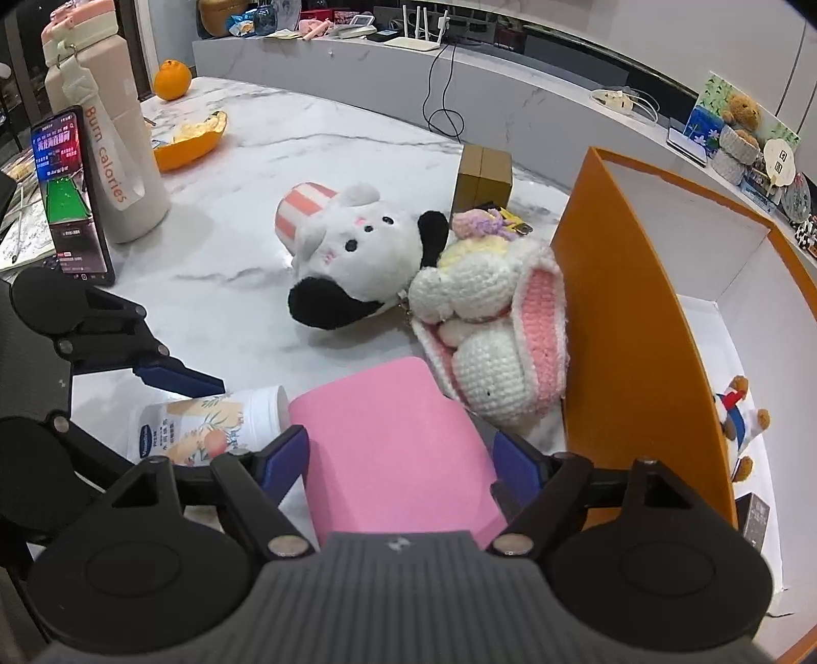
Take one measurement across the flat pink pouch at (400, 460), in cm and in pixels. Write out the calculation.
True size ≈ 6.9 cm
Edge pixels: (305, 478), (485, 444)
Apparent size = √((485 - 305)² + (478 - 444)²) = 183 px
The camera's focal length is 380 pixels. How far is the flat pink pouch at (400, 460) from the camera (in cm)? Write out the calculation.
Distance from the camera = focal length · true size / apparent size = 380 · 6.9 / 183 = 14.3 cm
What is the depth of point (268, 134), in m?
0.422
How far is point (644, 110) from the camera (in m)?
0.934
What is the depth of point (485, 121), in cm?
114.6
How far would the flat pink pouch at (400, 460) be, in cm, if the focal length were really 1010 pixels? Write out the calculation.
Distance from the camera = focal length · true size / apparent size = 1010 · 6.9 / 183 = 38.1 cm
